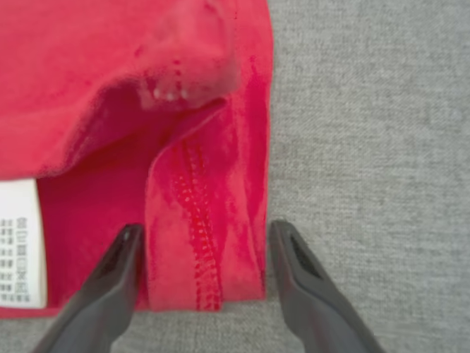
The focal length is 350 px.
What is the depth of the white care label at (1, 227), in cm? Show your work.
Actual span ≈ 3.2 cm
Opposite edges: (1, 181), (1, 306)
Apparent span = 306 - 181 = 125 px
Distance from the camera = focal length * actual span / apparent span = 350 * 3.2 / 125 = 9.0 cm
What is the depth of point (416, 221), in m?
0.098
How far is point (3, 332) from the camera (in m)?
0.108
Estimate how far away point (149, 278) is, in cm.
9.8
